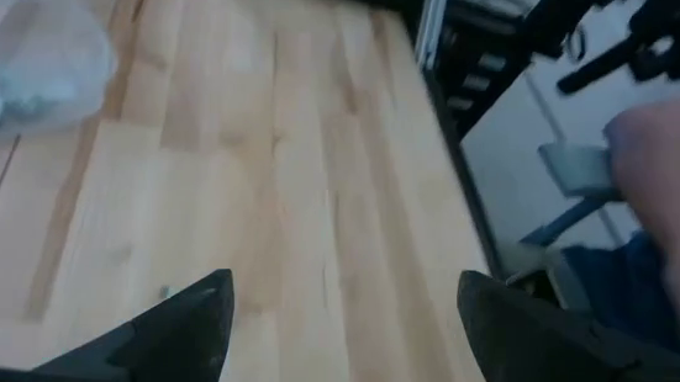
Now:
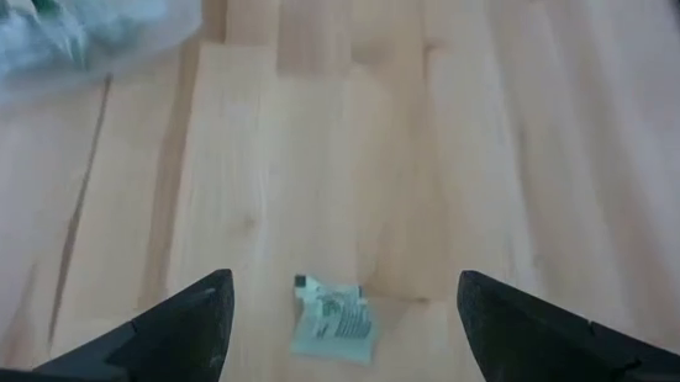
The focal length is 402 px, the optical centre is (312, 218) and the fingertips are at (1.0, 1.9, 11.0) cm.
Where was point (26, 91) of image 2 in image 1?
out of view
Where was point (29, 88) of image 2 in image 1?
out of view
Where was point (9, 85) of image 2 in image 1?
out of view
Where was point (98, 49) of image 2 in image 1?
[10, 116]
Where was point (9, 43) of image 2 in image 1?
out of view
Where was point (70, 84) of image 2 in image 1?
out of view
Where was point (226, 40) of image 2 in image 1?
[121, 119]
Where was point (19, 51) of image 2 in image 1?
out of view
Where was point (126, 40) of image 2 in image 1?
[37, 112]
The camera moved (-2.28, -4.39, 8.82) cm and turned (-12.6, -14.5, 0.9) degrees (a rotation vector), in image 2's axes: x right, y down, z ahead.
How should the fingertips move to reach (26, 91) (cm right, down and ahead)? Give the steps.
Same point in image 1: out of view, so can't triangulate
Estimated depth ≈ 22.6 cm
Right of the camera ≈ -16.3 cm
Down from the camera ≈ -7.2 cm
From the fingertips = (right, down, depth) - fingertips = (-16.3, -7.2, 22.6) - (1.0, 1.9, 11.0) = (-17.3, -9.1, 11.6) cm
Between the fingers? no
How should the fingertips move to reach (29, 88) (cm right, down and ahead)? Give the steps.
Same point in image 1: out of view, so can't triangulate
Estimated depth ≈ 22.5 cm
Right of the camera ≈ -16.1 cm
Down from the camera ≈ -7.4 cm
From the fingertips = (right, down, depth) - fingertips = (-16.1, -7.4, 22.5) - (1.0, 1.9, 11.0) = (-17.1, -9.3, 11.5) cm
Between the fingers? no
